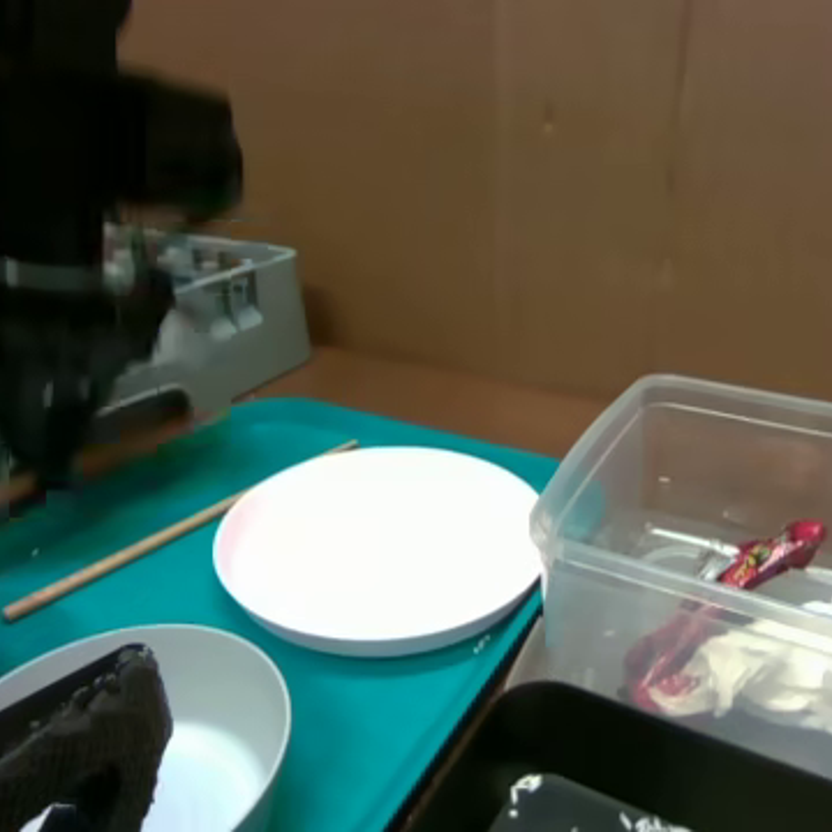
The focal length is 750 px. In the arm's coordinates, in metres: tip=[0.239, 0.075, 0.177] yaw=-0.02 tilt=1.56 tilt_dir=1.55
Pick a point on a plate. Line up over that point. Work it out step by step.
Plate: at (375, 553)
Where the gripper would land: below the image
Gap right in the image: about -0.078 m
Gap up in the image: about 0.277 m
Image right, in the arm's axes = (cos(yaw), sin(yaw)) = (cos(-0.02), sin(-0.02)) = (1.000, -0.020)
Image up, in the arm's axes = (-sin(yaw), cos(yaw)) = (0.020, 1.000)
Move = gap right * image right + gap up * image up = -0.078 * (1.000, -0.020) + 0.277 * (0.020, 1.000) = (-0.072, 0.279) m
New position = tip + move = (0.239, 0.075) + (-0.072, 0.279) = (0.167, 0.354) m
Length of the move = sqrt((-0.072)^2 + 0.279^2) = 0.288 m
Lined up already (within 0.02 m)? 0.288 >= 0.02, so no
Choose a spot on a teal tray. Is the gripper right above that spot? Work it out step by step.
Teal tray: at (380, 708)
Where the gripper would land: below the image
Gap right in the image: about -0.055 m
Gap up in the image: about 0.171 m
Image right, in the arm's axes = (cos(yaw), sin(yaw)) = (cos(-0.02), sin(-0.02)) = (1.000, -0.020)
Image up, in the arm's axes = (-sin(yaw), cos(yaw)) = (0.020, 1.000)
Move = gap right * image right + gap up * image up = -0.055 * (1.000, -0.020) + 0.171 * (0.020, 1.000) = (-0.052, 0.172) m
New position = tip + move = (0.239, 0.075) + (-0.052, 0.172) = (0.187, 0.247) m
Length of the move = sqrt((-0.052)^2 + 0.172^2) = 0.180 m
Lined up (within 0.02 m)? 0.180 >= 0.02, so no
